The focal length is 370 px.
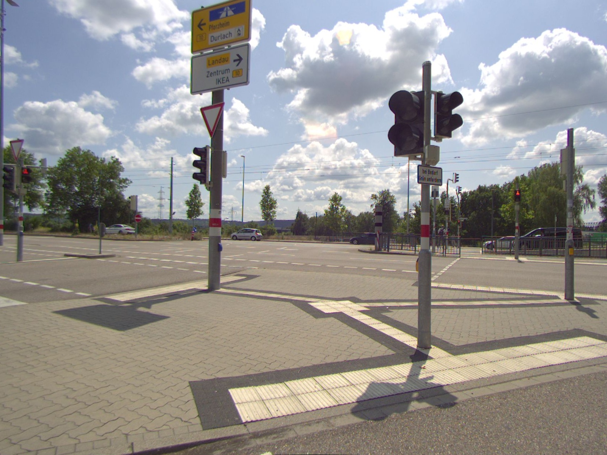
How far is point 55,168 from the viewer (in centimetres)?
6476

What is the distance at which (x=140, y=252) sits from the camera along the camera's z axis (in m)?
17.0

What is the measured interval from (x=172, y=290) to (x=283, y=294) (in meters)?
2.43

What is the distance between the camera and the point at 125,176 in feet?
232

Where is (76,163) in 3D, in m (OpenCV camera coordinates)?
(-38.81, -10.55, 65.46)

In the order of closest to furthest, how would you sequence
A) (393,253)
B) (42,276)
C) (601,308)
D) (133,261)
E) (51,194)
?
1. (601,308)
2. (42,276)
3. (133,261)
4. (393,253)
5. (51,194)

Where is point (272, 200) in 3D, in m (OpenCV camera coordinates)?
(-4.68, -3.95, 57.69)

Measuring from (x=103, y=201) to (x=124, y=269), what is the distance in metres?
59.9

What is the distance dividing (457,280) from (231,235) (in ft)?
165

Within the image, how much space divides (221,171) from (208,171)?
39 cm

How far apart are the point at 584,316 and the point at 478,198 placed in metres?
69.1

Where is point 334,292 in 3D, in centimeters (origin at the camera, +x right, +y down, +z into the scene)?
(68, 140, 824)

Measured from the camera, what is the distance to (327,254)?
17.4 m

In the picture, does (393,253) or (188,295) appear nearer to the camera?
(188,295)

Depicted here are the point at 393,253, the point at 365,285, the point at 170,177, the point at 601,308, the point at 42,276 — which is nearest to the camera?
the point at 601,308

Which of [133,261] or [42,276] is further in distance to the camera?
[133,261]

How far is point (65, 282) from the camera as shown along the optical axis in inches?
362

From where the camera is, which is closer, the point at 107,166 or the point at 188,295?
the point at 188,295

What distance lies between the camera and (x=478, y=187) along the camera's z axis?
69.8 meters

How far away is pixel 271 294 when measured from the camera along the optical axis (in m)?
7.97

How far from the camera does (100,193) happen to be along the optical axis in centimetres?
6685

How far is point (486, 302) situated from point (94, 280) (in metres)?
8.89

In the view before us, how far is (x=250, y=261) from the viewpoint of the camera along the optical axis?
46.3 feet
